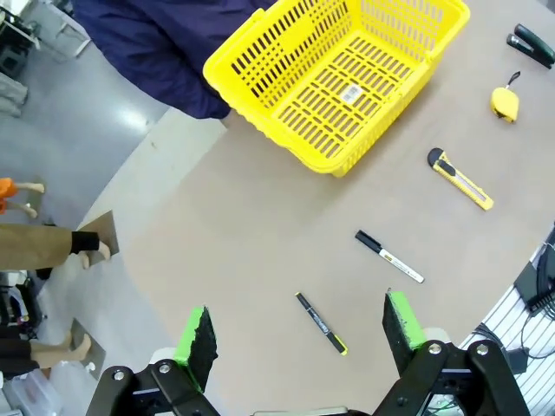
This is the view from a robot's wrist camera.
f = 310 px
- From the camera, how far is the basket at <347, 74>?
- Maybe 560mm.
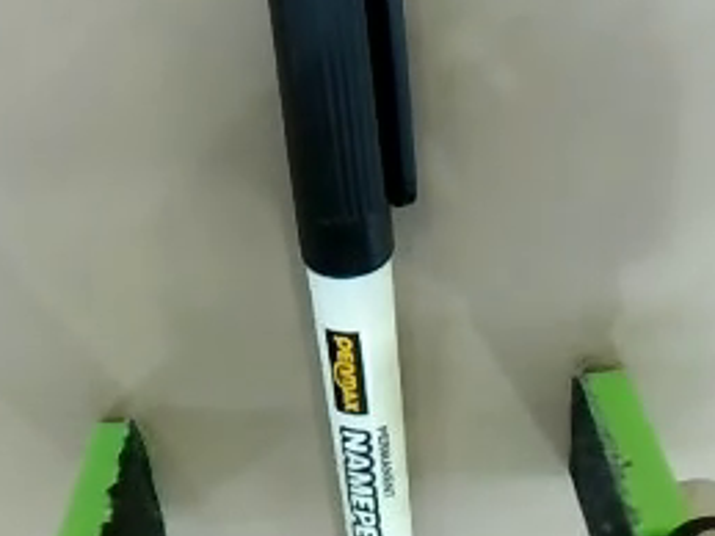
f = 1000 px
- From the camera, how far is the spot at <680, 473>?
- Maybe 165mm.
